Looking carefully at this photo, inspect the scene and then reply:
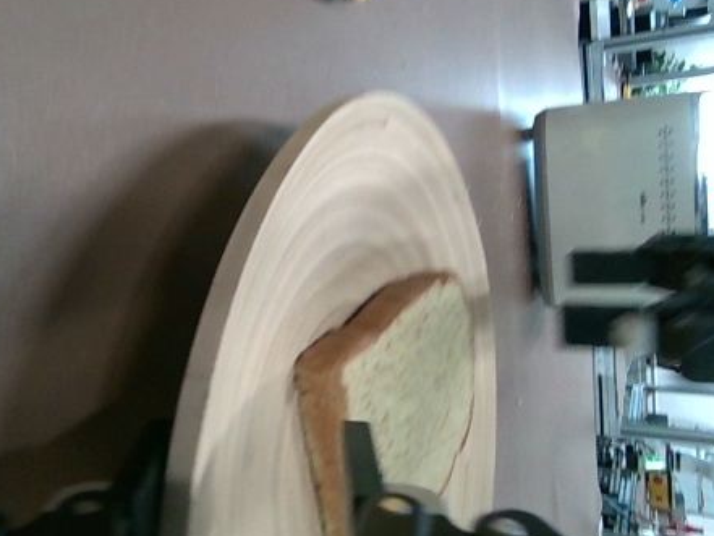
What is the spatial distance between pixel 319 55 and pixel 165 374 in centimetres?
17.2

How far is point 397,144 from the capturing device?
10.85 inches

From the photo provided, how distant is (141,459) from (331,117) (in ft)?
0.382

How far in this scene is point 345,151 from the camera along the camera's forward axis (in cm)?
23.0

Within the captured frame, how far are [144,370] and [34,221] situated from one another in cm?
5.8

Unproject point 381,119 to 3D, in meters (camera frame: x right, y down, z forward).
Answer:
(0.009, -0.060, 0.250)

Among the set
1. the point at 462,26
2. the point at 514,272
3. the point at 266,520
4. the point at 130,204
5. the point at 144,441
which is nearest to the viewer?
the point at 144,441

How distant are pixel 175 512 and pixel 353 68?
0.833ft

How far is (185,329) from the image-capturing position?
205mm

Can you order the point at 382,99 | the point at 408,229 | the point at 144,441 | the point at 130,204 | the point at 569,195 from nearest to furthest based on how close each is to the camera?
1. the point at 144,441
2. the point at 130,204
3. the point at 382,99
4. the point at 408,229
5. the point at 569,195

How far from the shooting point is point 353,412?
235 millimetres

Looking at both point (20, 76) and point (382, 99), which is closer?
point (20, 76)

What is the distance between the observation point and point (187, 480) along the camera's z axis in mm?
134

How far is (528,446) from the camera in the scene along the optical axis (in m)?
0.737

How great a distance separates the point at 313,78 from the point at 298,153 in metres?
0.119

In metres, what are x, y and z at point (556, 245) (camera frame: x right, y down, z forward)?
(0.233, -0.028, 0.763)

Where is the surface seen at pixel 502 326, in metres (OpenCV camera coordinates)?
(0.140, 0.056, 0.628)

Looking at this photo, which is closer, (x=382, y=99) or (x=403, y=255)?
(x=382, y=99)

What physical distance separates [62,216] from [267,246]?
5.6 cm

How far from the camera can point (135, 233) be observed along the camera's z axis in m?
0.184

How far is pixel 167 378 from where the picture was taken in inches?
7.74

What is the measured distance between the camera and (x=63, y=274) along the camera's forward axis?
0.528ft

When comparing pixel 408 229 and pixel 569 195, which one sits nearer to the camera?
pixel 408 229
